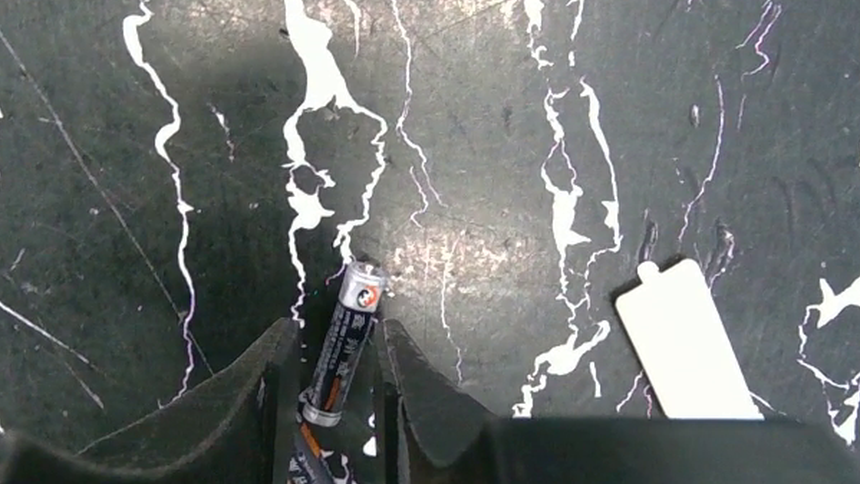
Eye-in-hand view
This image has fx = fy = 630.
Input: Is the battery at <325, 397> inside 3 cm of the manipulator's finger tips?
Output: Yes
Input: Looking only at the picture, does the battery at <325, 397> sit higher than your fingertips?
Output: No
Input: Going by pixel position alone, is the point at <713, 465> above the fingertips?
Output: No
